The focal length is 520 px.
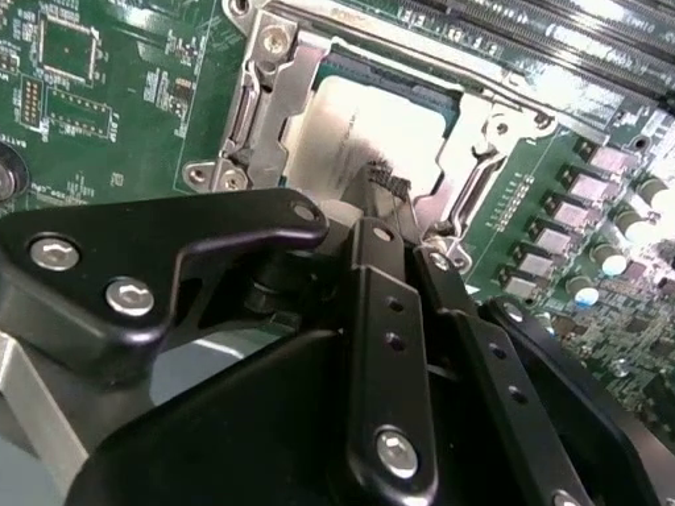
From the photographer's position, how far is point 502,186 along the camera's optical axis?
0.549 ft

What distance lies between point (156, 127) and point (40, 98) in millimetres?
37

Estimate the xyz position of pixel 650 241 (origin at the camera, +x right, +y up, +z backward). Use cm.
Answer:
(10.7, 0.4, -17.6)

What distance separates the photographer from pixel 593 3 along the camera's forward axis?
134 millimetres

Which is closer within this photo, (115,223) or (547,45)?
(115,223)

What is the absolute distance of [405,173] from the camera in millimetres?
159

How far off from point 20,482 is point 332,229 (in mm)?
110

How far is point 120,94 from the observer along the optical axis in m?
0.157

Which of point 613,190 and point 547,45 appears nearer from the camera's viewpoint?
point 547,45

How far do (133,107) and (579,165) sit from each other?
0.139 meters

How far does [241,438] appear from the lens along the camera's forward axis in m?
0.066

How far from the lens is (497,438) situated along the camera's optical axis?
0.078 meters

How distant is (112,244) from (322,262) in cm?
4.6

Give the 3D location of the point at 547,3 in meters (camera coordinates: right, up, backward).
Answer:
(0.056, 0.066, -0.134)

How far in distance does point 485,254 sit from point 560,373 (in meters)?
0.078

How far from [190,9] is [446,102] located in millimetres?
77

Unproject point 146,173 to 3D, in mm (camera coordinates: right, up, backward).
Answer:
(-63, 26, -171)

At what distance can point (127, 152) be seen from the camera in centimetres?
16.7

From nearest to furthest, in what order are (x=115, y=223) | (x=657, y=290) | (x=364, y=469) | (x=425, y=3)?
(x=364, y=469) < (x=115, y=223) < (x=425, y=3) < (x=657, y=290)

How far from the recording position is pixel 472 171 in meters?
0.160

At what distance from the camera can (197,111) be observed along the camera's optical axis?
0.520 feet

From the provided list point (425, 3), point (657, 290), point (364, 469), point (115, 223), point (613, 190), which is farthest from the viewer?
point (657, 290)

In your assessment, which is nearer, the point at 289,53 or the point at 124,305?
the point at 124,305
